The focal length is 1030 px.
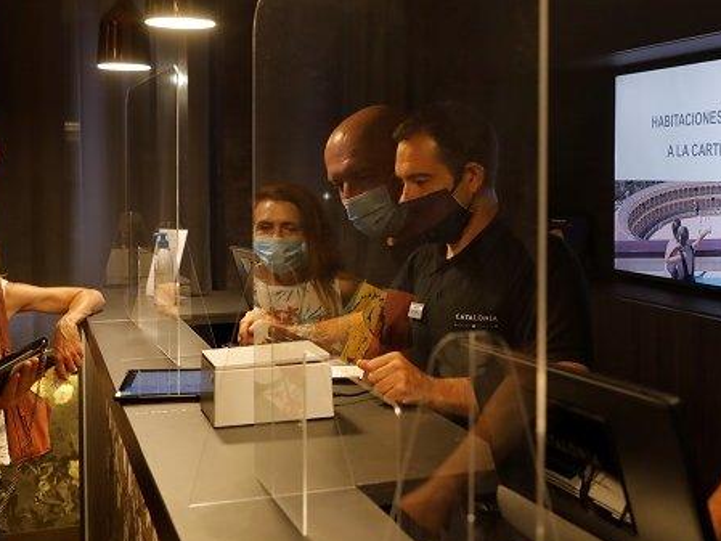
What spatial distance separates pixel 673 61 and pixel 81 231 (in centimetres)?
290

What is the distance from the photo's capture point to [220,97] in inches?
207

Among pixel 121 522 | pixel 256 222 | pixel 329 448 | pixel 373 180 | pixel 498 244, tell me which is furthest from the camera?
pixel 121 522

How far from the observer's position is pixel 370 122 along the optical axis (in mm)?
1342

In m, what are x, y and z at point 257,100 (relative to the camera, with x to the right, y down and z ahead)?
(-0.19, -0.31, 1.92)

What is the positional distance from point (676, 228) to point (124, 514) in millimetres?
2224

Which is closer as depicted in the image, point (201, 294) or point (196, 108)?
point (201, 294)

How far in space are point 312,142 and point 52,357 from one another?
1927 millimetres

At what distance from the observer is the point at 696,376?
136 inches

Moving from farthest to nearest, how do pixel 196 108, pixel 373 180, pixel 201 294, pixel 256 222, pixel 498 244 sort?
pixel 196 108 > pixel 201 294 > pixel 256 222 > pixel 373 180 > pixel 498 244

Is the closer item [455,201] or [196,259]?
[455,201]

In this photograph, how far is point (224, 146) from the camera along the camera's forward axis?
5.20 meters

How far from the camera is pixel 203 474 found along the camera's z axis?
1852mm

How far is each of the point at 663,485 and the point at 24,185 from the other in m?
4.48

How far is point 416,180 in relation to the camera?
119 centimetres

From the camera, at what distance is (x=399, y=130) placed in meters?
1.23

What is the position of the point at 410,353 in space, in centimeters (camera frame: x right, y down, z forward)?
(6, 10, 127)

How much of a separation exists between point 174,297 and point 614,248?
1.79 meters

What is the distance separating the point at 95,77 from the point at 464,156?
172 inches

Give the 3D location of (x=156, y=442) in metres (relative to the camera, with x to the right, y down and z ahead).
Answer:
(-0.38, 0.33, 2.04)

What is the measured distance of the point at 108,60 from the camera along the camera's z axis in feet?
12.2

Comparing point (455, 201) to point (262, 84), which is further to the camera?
point (262, 84)

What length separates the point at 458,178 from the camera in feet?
3.50
